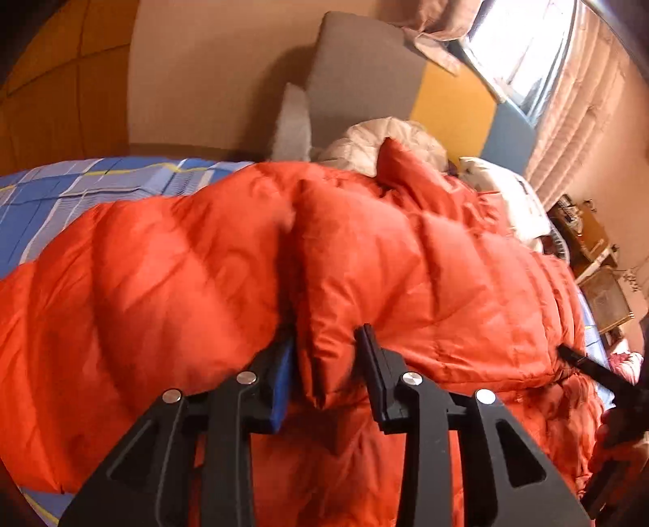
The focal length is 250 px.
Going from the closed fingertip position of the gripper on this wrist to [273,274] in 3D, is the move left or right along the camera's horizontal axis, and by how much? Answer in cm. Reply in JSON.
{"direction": "left", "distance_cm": 2.4}

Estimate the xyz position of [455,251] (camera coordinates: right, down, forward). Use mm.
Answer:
(80, -11, 135)

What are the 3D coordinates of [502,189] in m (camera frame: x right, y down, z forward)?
(0.543, -0.245, 0.582)

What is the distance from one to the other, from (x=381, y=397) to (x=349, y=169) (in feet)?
1.602

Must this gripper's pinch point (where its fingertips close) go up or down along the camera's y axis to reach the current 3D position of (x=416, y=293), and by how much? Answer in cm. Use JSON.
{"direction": "up", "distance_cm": 2.3}

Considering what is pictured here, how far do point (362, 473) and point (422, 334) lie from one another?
2.81 inches

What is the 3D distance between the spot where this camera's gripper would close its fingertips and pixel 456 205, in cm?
18.7

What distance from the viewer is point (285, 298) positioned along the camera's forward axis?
11.3 centimetres

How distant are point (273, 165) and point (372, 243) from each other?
0.112 metres

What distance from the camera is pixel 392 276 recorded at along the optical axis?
11.7cm

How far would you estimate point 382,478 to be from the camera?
0.233 feet

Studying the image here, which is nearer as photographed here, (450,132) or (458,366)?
(458,366)

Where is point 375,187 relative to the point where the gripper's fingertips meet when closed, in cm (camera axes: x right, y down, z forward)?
(4.8, -11.2, 8.7)

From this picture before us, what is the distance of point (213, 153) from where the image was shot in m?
1.043

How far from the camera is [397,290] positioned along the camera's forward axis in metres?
0.118

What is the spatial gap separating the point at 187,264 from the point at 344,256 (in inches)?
2.92

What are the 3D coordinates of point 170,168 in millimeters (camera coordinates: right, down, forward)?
(-163, -109, 213)

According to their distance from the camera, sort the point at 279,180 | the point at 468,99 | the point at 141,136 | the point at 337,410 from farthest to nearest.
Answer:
the point at 141,136 > the point at 468,99 > the point at 279,180 > the point at 337,410

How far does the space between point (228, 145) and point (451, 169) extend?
0.977m

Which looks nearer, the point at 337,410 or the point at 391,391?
the point at 391,391

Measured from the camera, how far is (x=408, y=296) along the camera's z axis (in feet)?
0.384

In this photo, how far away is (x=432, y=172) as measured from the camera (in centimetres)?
22.2

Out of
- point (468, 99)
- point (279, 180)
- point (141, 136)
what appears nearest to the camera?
point (279, 180)

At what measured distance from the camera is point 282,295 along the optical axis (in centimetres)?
11.4

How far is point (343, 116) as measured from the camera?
69.0cm

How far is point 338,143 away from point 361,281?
521 millimetres

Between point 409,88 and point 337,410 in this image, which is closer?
point 337,410
